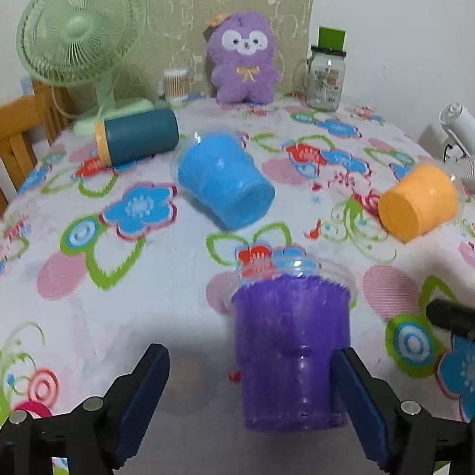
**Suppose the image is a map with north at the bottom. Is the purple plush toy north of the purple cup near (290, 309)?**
no

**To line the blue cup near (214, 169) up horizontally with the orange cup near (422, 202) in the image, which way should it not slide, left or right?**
left

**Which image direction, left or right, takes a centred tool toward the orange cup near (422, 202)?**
right

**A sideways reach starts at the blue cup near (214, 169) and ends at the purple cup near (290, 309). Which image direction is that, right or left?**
right

